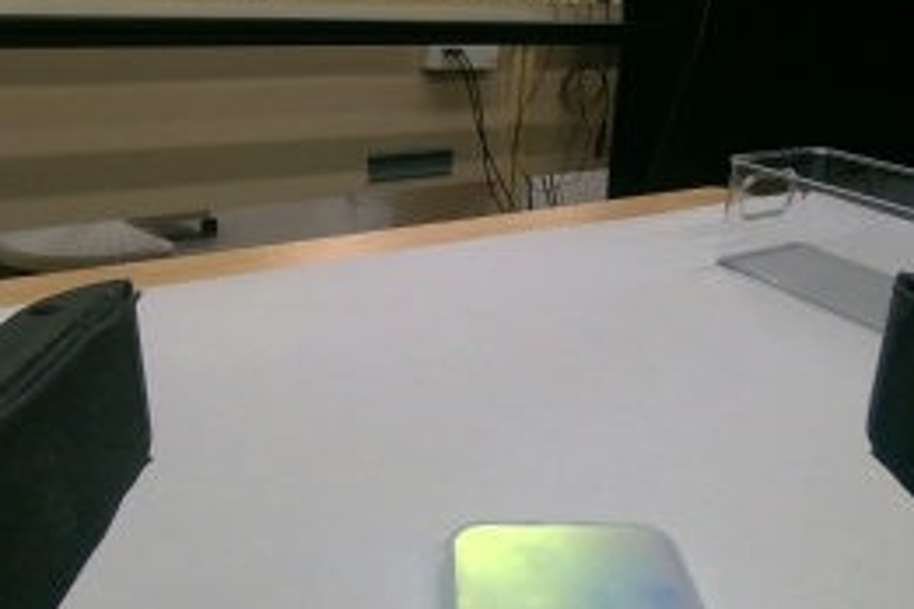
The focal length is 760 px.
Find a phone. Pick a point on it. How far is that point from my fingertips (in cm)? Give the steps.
Where the fingertips would meet: pixel (492, 309), depth ≈ 11.4 cm
Phone: pixel (579, 607), depth ≈ 22.6 cm
Ahead = object depth - fingertip depth = 22.6 - 11.4 = 11.2 cm
Right of the fingertips ≈ 3.5 cm
Down from the fingertips ≈ 9.6 cm
Distance = sqrt(ahead^2 + right^2 + down^2) = sqrt(11.2^2 + 3.5^2 + 9.6^2) = 15.2 cm
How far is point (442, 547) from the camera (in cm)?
24.9
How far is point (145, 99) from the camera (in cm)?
136.1
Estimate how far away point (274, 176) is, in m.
1.54
